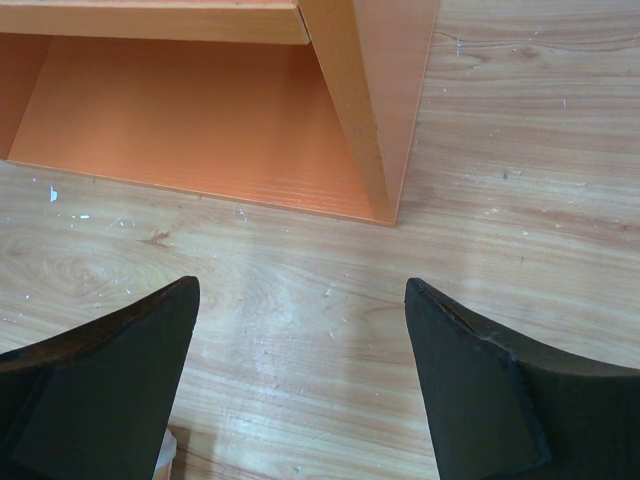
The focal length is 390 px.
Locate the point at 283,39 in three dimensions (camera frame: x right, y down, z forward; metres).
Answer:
(-0.008, -0.046, 0.090)

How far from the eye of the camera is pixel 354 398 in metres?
0.238

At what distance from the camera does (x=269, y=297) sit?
26.4 cm

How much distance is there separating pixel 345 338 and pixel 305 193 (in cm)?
9.9

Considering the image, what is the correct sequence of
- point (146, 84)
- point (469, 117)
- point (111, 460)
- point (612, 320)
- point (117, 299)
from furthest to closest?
point (146, 84) > point (117, 299) > point (469, 117) > point (612, 320) > point (111, 460)

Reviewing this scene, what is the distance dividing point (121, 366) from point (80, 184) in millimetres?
288

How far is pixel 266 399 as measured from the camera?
0.250 m

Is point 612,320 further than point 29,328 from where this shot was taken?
No

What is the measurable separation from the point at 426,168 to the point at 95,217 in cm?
26.0

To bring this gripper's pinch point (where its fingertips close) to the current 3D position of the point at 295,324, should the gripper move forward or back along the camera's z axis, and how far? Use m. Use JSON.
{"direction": "forward", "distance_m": 0.107}

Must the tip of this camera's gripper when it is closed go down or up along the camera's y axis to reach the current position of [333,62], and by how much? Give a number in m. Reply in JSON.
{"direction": "up", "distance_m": 0.062}

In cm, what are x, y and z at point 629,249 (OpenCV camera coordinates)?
(17.9, 0.7, 22.0)

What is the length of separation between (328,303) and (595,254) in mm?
161

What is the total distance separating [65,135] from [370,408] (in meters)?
0.324

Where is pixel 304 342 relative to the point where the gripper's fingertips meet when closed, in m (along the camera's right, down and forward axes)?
(-0.002, 0.048, 0.103)

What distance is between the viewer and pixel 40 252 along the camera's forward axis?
319mm

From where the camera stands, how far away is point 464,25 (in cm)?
27.4

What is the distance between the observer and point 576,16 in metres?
0.256

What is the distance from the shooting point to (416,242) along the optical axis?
249 mm

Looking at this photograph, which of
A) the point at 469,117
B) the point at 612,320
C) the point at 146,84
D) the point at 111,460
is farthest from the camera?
the point at 146,84

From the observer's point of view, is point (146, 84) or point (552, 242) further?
point (146, 84)

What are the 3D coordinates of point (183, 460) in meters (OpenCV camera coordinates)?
(-0.088, 0.147, 0.254)

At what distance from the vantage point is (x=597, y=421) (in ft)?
0.169

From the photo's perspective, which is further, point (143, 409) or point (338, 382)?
point (338, 382)

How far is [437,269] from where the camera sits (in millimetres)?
243

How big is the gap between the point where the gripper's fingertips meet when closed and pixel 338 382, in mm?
119
